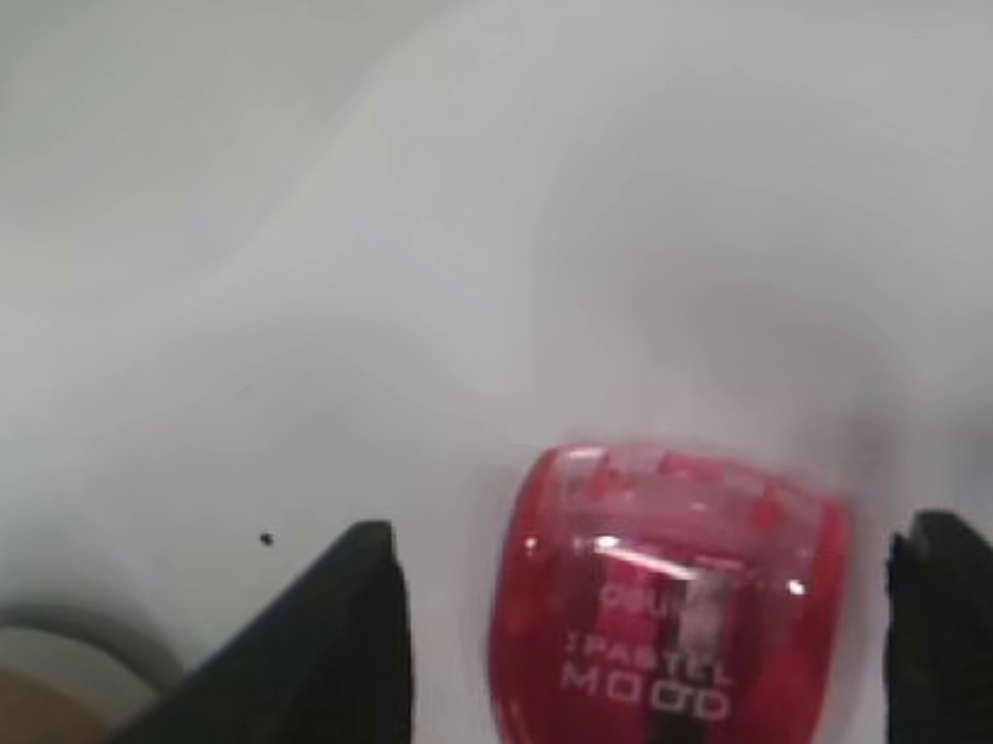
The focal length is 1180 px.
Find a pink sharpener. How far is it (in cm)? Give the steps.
Location: (675, 641)
Opposite edges: (492, 621), (827, 684)
Size in pixels = √((827 - 492)² + (684 - 621)²) = 341 px
Actual size ≈ 3.5 cm
Distance from the camera = focal length · actual size / size in pixels = 1180 · 3.5 / 341 = 12.1 cm
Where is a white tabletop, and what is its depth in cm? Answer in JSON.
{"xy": [841, 206], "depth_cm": 13.9}
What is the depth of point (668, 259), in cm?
14.2
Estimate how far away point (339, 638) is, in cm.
9.3
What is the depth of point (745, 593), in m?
0.122
